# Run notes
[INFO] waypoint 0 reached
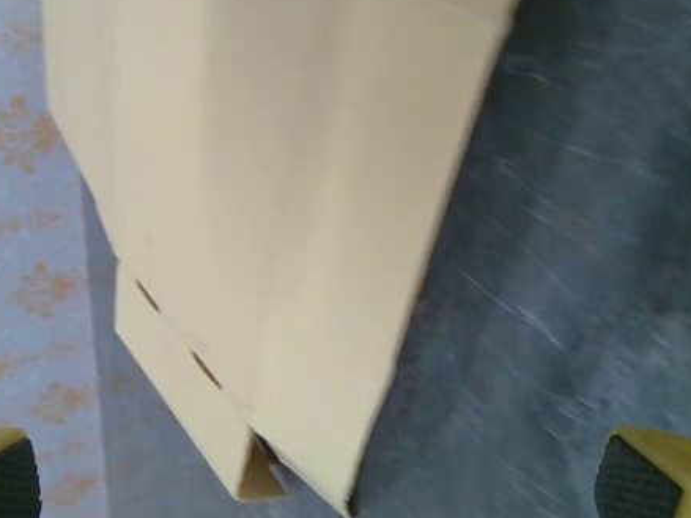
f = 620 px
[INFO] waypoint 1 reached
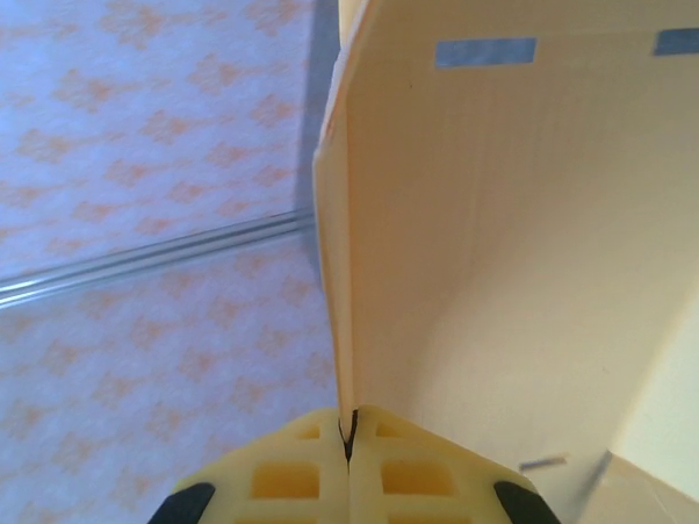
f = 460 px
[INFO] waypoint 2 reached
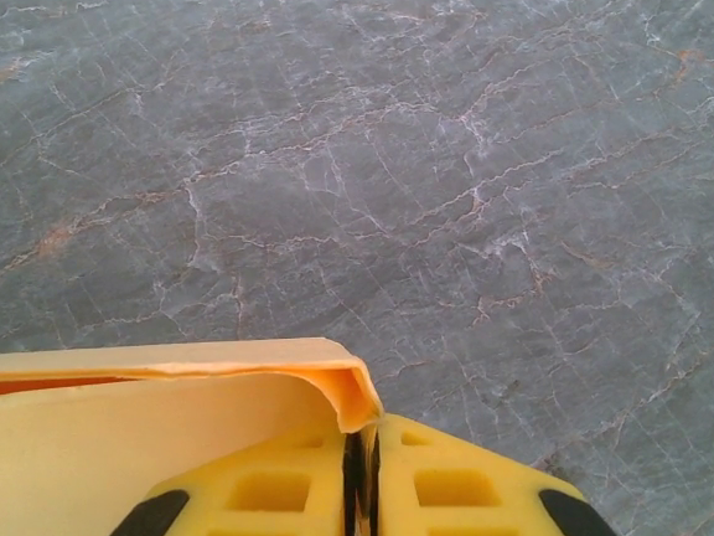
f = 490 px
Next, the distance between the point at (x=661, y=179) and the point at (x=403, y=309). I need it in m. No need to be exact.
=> 0.16 meters
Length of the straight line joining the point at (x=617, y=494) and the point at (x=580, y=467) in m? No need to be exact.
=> 0.02 meters
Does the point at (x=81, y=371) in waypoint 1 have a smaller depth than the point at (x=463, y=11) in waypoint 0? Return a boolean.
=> False
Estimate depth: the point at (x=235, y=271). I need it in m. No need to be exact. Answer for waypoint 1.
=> 0.78 meters
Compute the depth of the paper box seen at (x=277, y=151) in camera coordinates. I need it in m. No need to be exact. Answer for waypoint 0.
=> 0.15 meters
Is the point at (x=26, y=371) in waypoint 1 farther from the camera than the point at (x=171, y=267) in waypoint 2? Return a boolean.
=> True
